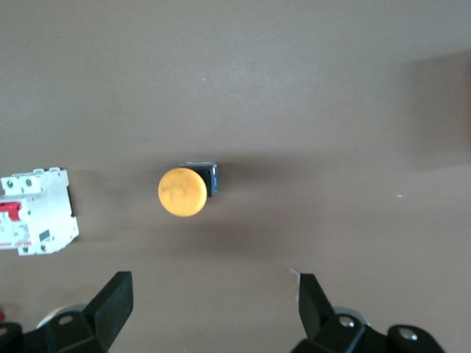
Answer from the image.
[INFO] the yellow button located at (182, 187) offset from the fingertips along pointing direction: 64 mm
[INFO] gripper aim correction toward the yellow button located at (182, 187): left 31 mm / up 45 mm
